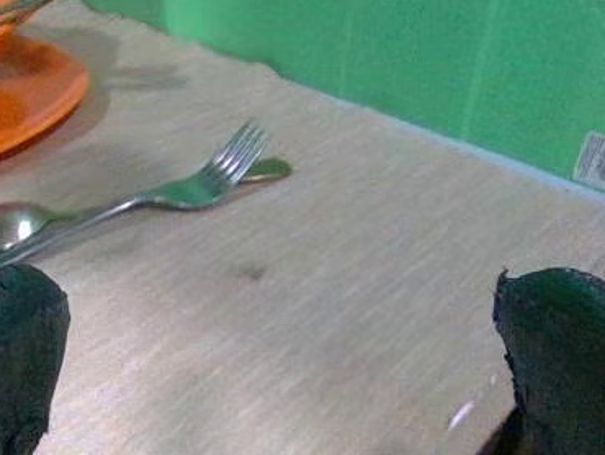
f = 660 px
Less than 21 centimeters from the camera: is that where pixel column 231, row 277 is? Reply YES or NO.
NO
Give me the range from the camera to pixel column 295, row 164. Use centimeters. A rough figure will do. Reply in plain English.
Pixel column 295, row 164 is at a depth of 37 centimeters.
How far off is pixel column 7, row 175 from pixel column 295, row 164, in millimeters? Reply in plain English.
Measured point to point, pixel column 295, row 164 and pixel column 7, row 175 are 159 millimeters apart.
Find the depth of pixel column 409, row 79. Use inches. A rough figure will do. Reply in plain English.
The camera sees pixel column 409, row 79 at a depth of 15 inches.
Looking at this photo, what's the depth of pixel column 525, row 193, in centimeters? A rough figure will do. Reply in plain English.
The distance between the lens and pixel column 525, row 193 is 35 centimeters.
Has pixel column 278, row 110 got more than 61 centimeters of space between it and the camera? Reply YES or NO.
NO
